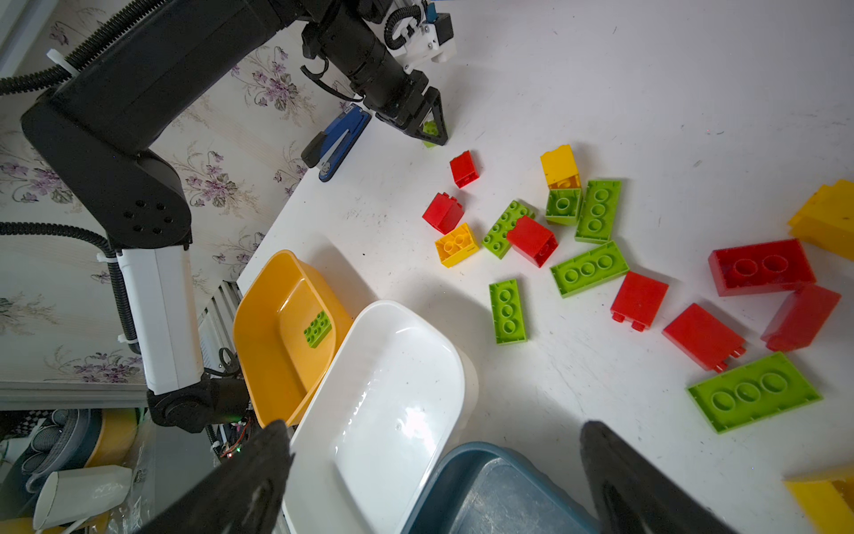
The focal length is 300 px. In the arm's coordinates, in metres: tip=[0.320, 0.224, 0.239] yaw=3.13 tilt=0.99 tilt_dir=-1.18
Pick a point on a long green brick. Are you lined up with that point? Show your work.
Long green brick: at (763, 388)
Going straight down, the gripper lands at: (555, 413)
Error right in the image ≈ 0.144 m
Error up in the image ≈ 0.016 m
Image right, in the arm's axes = (cos(yaw), sin(yaw)) = (cos(3.13), sin(3.13)) = (-1.000, 0.012)
Image up, in the arm's axes = (-sin(yaw), cos(yaw)) = (-0.012, -1.000)
Move = error right × image right + error up × image up = 0.144 × (-1.000, 0.012) + 0.016 × (-0.012, -1.000) = (-0.144, -0.014) m
Goal = tip + move = (0.320, 0.224) + (-0.144, -0.014) = (0.176, 0.210) m
Distance to move = √((-0.144)² + (-0.014)²) = 0.145 m
Lined up (within 0.02 m)? 0.145 ≥ 0.02, so no
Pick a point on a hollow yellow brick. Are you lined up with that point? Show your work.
Hollow yellow brick: at (458, 245)
Going straight down, the gripper lands at: (555, 413)
Error right in the image ≈ -0.082 m
Error up in the image ≈ 0.175 m
Image right, in the arm's axes = (cos(yaw), sin(yaw)) = (cos(3.13), sin(3.13)) = (-1.000, 0.012)
Image up, in the arm's axes = (-sin(yaw), cos(yaw)) = (-0.012, -1.000)
Move = error right × image right + error up × image up = -0.082 × (-1.000, 0.012) + 0.175 × (-0.012, -1.000) = (0.080, -0.176) m
Goal = tip + move = (0.320, 0.224) + (0.080, -0.176) = (0.400, 0.048) m
Distance to move = √(0.080² + (-0.176)²) = 0.193 m
Lined up (within 0.02 m)? 0.193 ≥ 0.02, so no
